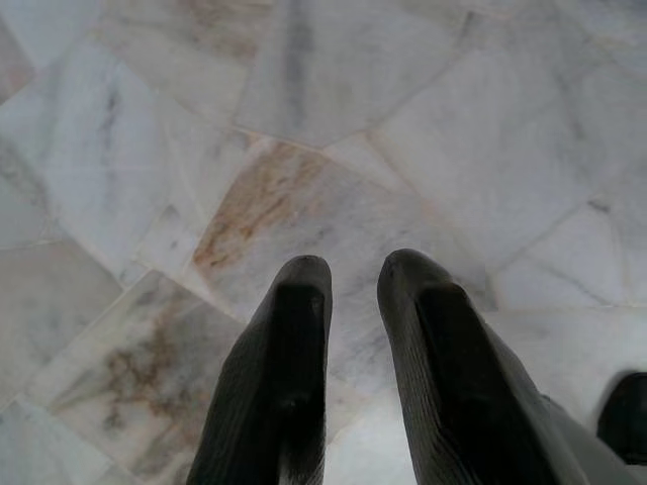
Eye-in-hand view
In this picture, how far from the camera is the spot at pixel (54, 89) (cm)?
86.4 centimeters

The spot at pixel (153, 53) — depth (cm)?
83.1 centimeters

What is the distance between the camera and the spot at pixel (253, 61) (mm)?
768 millimeters

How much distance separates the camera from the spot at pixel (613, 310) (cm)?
64.3 centimeters

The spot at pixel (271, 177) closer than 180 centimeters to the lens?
Yes

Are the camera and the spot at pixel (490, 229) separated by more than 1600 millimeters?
No

